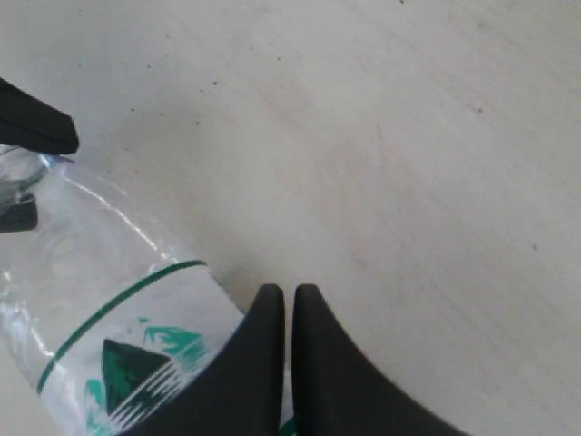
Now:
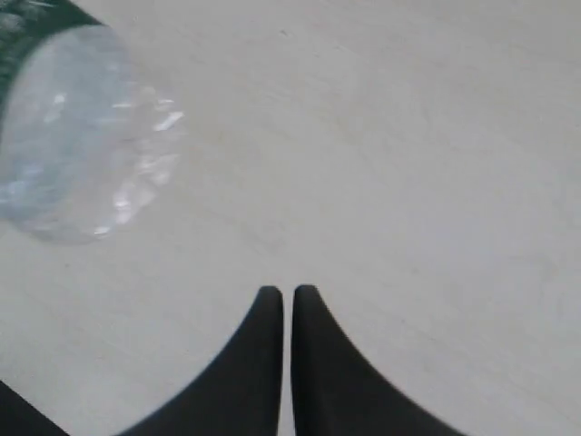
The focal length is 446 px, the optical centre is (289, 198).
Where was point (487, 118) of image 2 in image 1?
out of view
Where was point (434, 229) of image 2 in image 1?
out of view
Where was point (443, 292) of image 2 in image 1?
out of view
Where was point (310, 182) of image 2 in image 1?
out of view
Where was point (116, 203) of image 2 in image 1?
out of view
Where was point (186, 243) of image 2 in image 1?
out of view
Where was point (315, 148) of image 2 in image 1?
out of view
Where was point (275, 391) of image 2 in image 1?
on the gripper
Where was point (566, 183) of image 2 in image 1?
out of view
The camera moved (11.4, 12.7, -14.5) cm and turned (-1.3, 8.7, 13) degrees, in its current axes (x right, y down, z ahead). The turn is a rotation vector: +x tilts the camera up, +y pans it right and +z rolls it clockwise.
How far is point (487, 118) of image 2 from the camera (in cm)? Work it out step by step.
Same point in image 1: out of view, so can't triangulate
Estimated depth ~ 24.6 cm
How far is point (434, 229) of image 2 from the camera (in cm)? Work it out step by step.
Same point in image 1: out of view, so can't triangulate
Estimated depth ~ 26.1 cm
